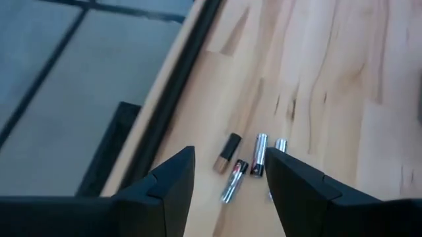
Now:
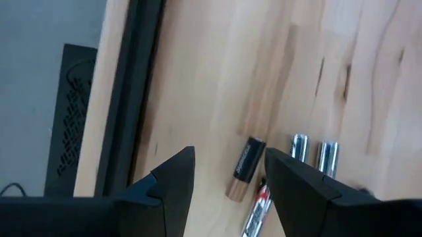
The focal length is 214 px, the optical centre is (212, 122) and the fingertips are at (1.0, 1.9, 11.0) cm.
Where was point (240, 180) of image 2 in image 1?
[223, 157]
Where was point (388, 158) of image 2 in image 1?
[323, 156]
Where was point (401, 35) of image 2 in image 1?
[324, 86]
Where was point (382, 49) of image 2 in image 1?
[314, 92]
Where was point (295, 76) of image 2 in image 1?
[262, 103]
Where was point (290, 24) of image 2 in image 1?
[260, 77]
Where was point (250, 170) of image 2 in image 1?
[230, 152]
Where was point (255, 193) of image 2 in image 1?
[232, 169]
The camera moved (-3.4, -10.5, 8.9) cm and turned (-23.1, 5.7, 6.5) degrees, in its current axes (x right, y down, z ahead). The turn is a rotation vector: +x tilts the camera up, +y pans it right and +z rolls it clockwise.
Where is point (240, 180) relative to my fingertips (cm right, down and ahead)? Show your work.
Same point in image 1: (223, 157)
Lens distortion: small
With the camera's turn undone = (223, 157) rotated by (23.1, -5.7, -6.5) degrees = (200, 69)
Parallax in y = 69 - 180 = -111 px
Pixels from centre = 69 - 122 = -53 px
Depth = (focal length × move down - pixels from centre × move ahead) / parallax = (214 × (-10.5) - (-53) × 8.9) / (-111) = (-2247 - (-471.7)) / (-111) = -1775.3 / (-111) = 16.0 cm
Right of the camera = (x - centre x) × depth / focal length = (240 - 212) × 16.0 / 214 = 2.1 cm
Down from the camera = (y - centre y) × depth / focal length = (180 - 122) × 16.0 / 214 = 4.3 cm
Offset = (right, down, depth) - fingertips = (2.1, 4.3, 16.0) - (1.0, 1.9, 11.0) = (1.1, 2.4, 5.0) cm
Between the fingers? no
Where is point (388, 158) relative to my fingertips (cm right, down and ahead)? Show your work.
Same point in image 1: (323, 156)
Lens distortion: small
With the camera's turn undone = (323, 156) rotated by (23.1, -5.7, -6.5) degrees = (298, 57)
Parallax in y = 57 - 158 = -101 px
Pixels from centre = 57 - 122 = -65 px
Depth = (focal length × move down - pixels from centre × move ahead) / parallax = (214 × (-10.5) - (-65) × 8.9) / (-101) = (-2247 - (-578.5)) / (-101) = -1668.5 / (-101) = 16.5 cm
Right of the camera ≈ 13.7 cm
Down from the camera ≈ 2.9 cm
Offset = (right, down, depth) - fingertips = (13.7, 2.9, 16.5) - (1.0, 1.9, 11.0) = (12.7, 1.0, 5.5) cm
Between the fingers? no
